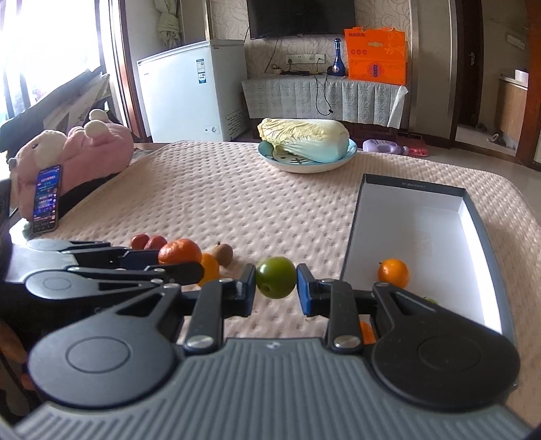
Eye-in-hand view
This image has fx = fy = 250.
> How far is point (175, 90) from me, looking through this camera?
About 178.1 cm.
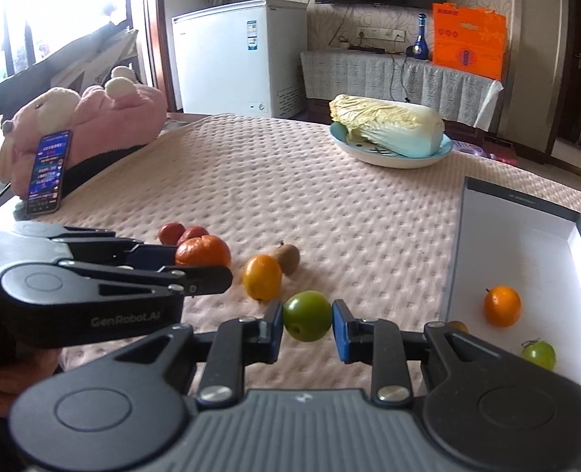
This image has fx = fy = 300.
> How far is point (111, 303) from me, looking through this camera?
About 10.4 cm.
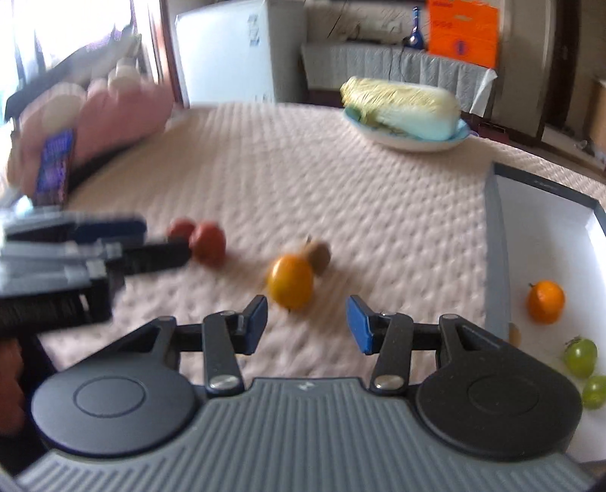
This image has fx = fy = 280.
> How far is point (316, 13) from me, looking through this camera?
About 170.7 cm.
